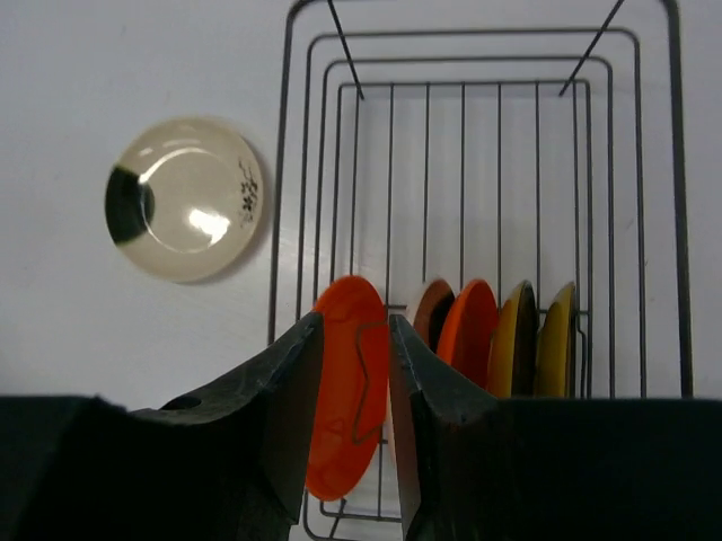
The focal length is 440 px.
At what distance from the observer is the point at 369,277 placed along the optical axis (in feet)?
1.275

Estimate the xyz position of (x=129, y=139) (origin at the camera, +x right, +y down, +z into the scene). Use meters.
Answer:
(-0.235, -0.124, 0.426)

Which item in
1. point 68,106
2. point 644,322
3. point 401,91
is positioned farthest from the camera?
point 68,106

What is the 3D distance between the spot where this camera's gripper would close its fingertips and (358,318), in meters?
0.154

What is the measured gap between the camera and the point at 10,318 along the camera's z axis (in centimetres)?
42.3

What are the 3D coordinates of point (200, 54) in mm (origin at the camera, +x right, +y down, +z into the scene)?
(-166, -206, 425)

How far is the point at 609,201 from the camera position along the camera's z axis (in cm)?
37.1

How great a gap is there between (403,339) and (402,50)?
1.190 feet

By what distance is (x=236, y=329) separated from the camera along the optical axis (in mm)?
398

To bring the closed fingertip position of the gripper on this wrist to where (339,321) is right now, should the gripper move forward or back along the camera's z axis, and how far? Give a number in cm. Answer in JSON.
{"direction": "forward", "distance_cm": 13.4}

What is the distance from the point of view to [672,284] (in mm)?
361

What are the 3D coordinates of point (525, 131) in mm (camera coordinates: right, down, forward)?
(134, -119, 385)

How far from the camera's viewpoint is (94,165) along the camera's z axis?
1.401ft

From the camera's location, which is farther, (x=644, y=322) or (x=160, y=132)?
(x=160, y=132)

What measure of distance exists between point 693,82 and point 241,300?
434mm

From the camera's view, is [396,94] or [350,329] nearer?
[350,329]

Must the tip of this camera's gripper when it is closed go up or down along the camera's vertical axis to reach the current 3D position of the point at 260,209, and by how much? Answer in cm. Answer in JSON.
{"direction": "up", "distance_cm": 7.1}

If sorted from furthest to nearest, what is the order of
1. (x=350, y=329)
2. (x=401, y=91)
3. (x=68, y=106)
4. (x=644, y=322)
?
1. (x=68, y=106)
2. (x=401, y=91)
3. (x=644, y=322)
4. (x=350, y=329)

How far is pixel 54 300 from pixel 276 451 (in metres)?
0.445

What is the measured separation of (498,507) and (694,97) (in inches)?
18.14

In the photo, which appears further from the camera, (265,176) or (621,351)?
(265,176)

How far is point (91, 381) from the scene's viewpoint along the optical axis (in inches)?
16.10

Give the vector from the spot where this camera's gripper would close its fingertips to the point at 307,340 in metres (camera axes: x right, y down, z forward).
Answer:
(-0.011, 0.000, -0.034)

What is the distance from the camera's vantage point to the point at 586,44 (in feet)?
1.265

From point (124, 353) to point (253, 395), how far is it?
392mm

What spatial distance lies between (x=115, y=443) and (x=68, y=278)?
0.469 meters

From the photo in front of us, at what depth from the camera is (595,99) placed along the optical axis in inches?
15.00
